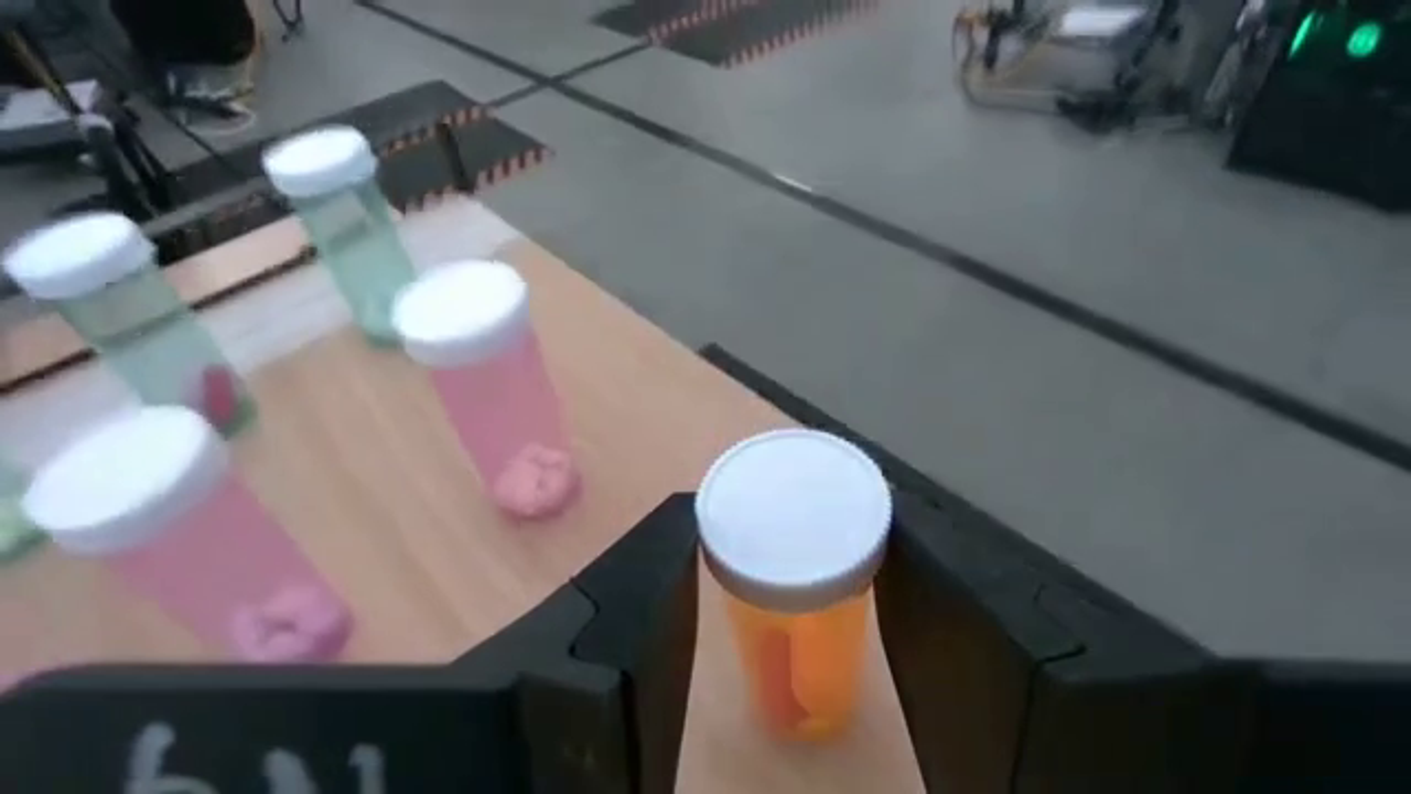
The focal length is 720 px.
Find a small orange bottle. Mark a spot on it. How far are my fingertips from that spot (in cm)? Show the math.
Where the fingertips would meet: pixel (783, 522), depth ≈ 10.9 cm
Small orange bottle: pixel (796, 495), depth ≈ 9.5 cm
Ahead = object depth − fingertip depth = 9.5 − 10.9 = -1.4 cm
Right of the fingertips ≈ 0.1 cm
Down from the fingertips ≈ -0.6 cm
Total distance = √(ahead² + right² + down²) = √((-1.4)² + 0.1² + (-0.6)²) = 1.5 cm
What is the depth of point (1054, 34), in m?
2.458
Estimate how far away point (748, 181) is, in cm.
220.1
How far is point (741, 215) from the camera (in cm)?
206.4
